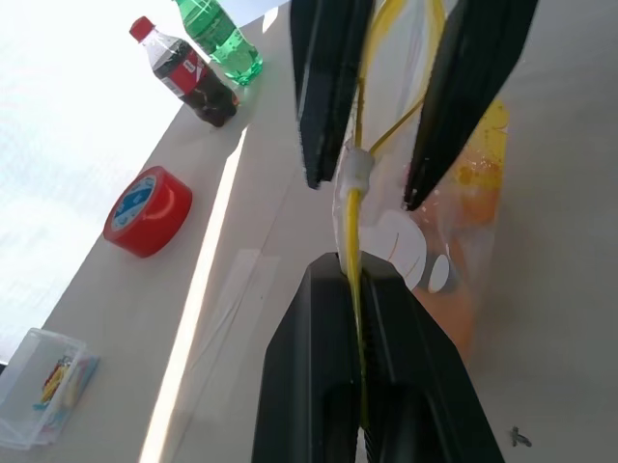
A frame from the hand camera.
Query: Depth-wise, point 266,148 or point 78,173: which comes first?
A: point 78,173
B: point 266,148
Result: B: point 266,148
Query: Depth estimate for point 168,228, please.
A: 24.9 centimeters
B: 45.5 centimeters
Result: B: 45.5 centimeters
Query: Judging from the image, how far is point 168,228 from point 78,173?
A: 22.5 centimeters
B: 42.2 centimeters
C: 78.9 centimeters
Result: B: 42.2 centimeters
